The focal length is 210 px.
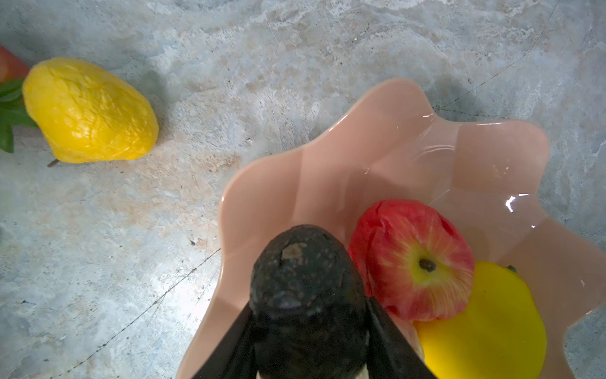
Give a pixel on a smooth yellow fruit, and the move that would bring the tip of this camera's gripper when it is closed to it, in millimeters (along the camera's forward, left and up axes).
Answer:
(485, 321), offset (29, -101, -23)

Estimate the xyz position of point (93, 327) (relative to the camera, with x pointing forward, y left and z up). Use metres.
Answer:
(0.150, 0.154, -0.093)

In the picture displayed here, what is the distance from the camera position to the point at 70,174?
151 mm

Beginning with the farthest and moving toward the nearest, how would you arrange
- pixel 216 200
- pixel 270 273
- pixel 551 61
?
1. pixel 551 61
2. pixel 216 200
3. pixel 270 273

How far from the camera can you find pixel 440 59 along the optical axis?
196mm

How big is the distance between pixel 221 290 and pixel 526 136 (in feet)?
0.649

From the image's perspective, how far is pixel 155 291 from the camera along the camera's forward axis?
0.512 feet

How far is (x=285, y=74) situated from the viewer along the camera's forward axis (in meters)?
0.175

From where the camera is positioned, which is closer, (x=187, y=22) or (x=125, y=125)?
(x=125, y=125)

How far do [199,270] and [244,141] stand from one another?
0.098 metres

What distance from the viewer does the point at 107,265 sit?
0.152m

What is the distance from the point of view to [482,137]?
138 millimetres

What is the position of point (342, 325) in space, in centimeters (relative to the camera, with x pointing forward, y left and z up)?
(7.1, -1.0, -4.3)

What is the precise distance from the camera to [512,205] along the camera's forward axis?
153 mm

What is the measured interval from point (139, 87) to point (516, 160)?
10.54 inches

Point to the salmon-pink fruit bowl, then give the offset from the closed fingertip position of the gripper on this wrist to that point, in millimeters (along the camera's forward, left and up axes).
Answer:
[377,157], offset (55, -47, 70)

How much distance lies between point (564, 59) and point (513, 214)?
0.624 feet

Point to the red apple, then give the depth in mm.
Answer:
[413, 258], 111 mm

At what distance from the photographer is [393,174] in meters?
0.160

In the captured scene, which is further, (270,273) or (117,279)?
(117,279)
